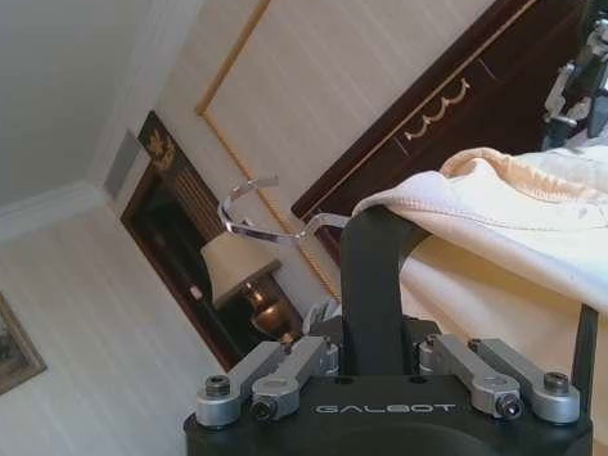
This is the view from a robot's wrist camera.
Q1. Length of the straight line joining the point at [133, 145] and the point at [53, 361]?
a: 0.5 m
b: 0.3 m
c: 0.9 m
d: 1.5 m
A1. d

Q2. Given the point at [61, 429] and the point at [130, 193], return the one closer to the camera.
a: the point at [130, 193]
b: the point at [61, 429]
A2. b

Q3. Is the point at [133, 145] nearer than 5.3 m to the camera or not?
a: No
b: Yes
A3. b

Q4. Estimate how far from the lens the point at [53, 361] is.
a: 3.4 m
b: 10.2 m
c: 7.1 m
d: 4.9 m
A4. a

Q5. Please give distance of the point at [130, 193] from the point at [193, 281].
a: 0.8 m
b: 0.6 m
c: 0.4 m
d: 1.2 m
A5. a

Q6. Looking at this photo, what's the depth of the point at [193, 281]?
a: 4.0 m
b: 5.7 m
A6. a

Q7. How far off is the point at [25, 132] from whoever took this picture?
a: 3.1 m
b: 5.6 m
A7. a

